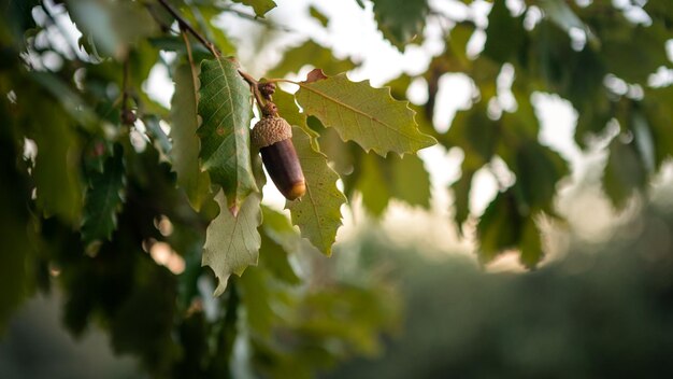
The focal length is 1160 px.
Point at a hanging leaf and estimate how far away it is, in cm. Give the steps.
Pixel: (226, 129)
Edge pixels: (218, 59), (235, 212)
Size in the image = √((235 - 218)² + (212 - 59)²) = 154 px
Actual size ≈ 5.1 cm
Depth = focal length × actual size / size in the image = 1160 × 5.1 / 154 = 38.4 cm
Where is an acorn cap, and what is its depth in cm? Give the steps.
Pixel: (270, 131)
Edge pixels: (251, 138), (290, 126)
Size in the image = √((290 - 251)² + (138 - 126)²) = 41 px
Actual size ≈ 1.4 cm
Depth = focal length × actual size / size in the image = 1160 × 1.4 / 41 = 39.6 cm
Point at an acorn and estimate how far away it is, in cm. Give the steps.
Pixel: (278, 153)
Edge pixels: (263, 107), (295, 198)
Size in the image = √((295 - 263)² + (198 - 107)²) = 96 px
Actual size ≈ 3.3 cm
Depth = focal length × actual size / size in the image = 1160 × 3.3 / 96 = 39.9 cm
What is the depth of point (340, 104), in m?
0.417
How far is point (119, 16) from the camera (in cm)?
32.4
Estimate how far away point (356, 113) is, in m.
0.418
